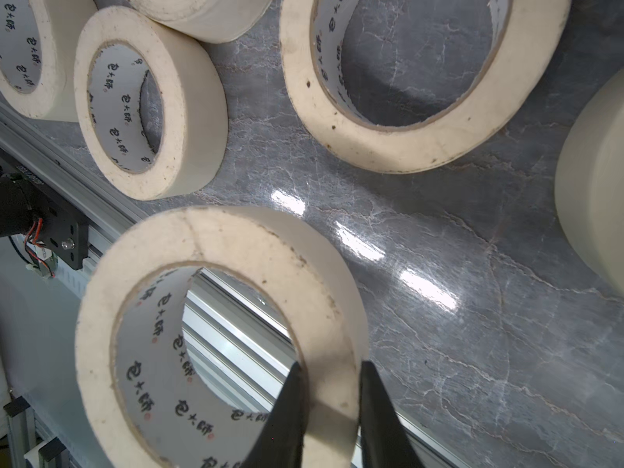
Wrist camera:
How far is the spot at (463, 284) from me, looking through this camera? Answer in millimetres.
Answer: 151
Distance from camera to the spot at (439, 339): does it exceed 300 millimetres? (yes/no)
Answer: No.
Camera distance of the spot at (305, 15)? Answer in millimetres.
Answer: 121
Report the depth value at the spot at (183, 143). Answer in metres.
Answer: 0.178
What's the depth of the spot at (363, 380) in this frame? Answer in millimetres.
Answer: 84
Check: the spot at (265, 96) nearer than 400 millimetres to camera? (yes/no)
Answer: Yes.
